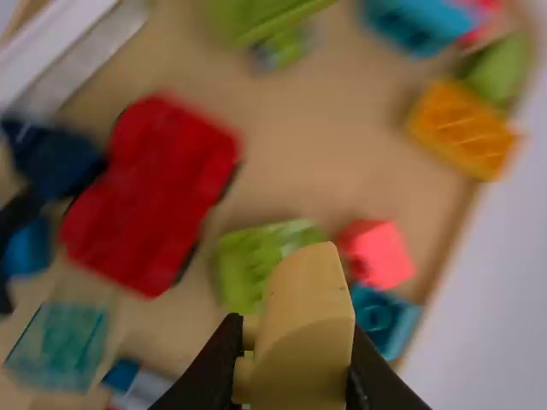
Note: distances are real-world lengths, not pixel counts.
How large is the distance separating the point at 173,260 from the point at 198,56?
113 millimetres

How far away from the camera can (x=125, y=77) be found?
0.181 m

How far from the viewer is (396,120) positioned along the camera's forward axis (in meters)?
0.203

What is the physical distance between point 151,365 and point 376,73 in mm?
215

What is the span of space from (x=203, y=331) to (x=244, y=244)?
61mm

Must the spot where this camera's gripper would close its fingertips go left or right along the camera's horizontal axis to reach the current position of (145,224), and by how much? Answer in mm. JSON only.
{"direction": "left", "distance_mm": 65}

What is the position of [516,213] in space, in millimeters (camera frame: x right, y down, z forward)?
(155, 3, 217)

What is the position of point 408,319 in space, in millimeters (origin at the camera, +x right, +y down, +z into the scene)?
(68, 60, 177)

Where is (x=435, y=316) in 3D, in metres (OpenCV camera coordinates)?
(0.099, 0.069, 0.212)

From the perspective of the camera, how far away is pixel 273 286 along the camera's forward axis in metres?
0.082

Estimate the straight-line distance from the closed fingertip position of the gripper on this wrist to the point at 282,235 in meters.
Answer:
0.080

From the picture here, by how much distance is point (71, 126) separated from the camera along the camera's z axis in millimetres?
179

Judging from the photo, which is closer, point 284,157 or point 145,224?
point 145,224

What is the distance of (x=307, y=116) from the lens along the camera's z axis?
0.640 ft

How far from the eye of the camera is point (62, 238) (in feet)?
0.508

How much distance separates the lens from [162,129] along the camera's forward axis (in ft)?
0.520

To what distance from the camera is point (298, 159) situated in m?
0.195

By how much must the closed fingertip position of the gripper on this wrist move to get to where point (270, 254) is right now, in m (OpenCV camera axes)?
(-0.006, -0.011, 0.074)

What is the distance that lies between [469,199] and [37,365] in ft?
0.827

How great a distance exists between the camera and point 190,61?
0.185 metres

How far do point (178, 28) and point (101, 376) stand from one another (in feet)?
0.649

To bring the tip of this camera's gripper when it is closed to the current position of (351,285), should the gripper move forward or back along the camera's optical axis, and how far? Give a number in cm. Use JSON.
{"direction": "forward", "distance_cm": 8.7}

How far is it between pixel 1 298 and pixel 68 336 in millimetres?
35

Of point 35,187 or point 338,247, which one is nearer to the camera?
point 35,187

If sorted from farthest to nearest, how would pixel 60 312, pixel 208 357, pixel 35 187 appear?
pixel 60 312
pixel 35 187
pixel 208 357

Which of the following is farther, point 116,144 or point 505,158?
point 505,158

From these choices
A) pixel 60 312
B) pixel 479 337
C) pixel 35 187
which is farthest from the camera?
pixel 479 337
